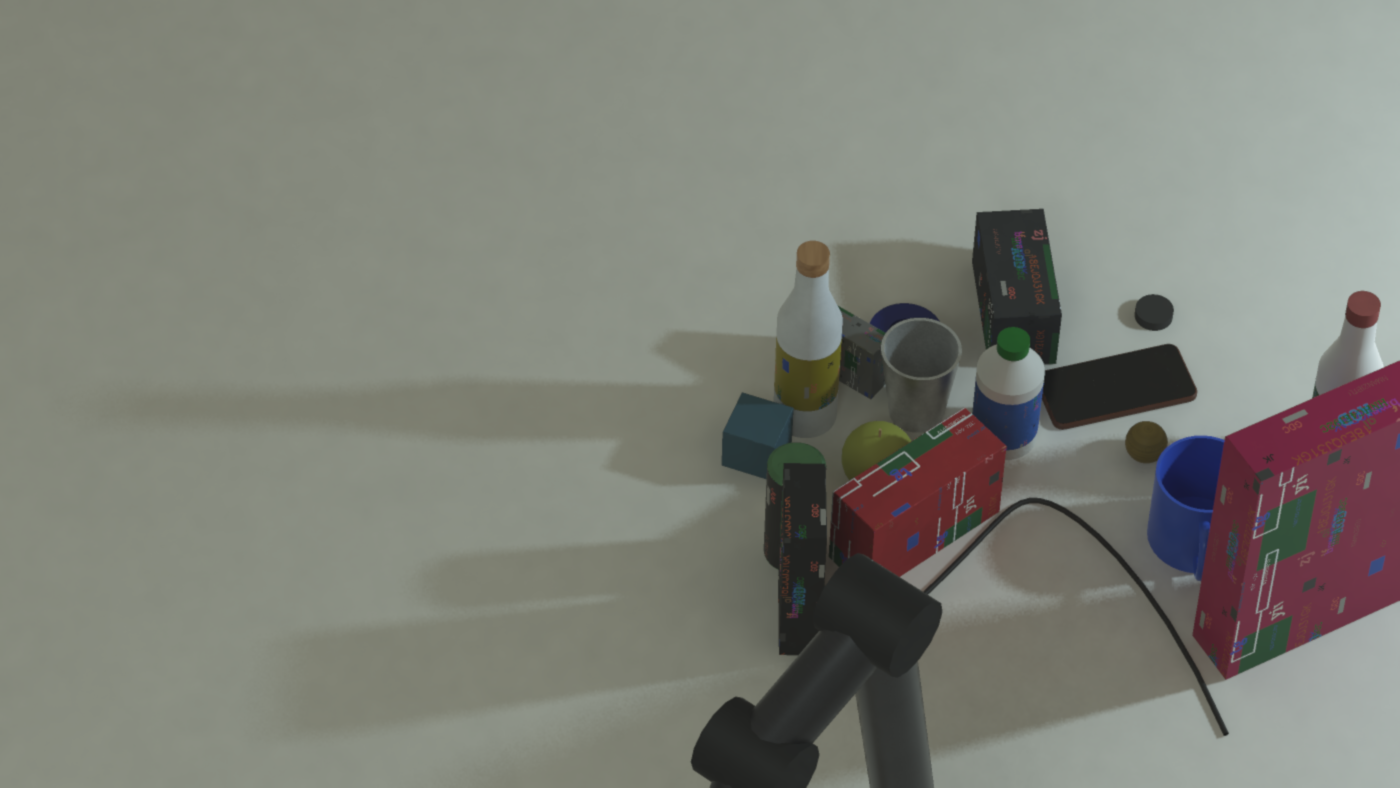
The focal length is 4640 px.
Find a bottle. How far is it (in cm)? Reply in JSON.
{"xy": [1010, 391], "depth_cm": 425.3}
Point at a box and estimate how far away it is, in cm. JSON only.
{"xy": [801, 553], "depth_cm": 406.5}
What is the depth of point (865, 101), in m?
4.611
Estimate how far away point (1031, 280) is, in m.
4.370
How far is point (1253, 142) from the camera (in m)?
4.585
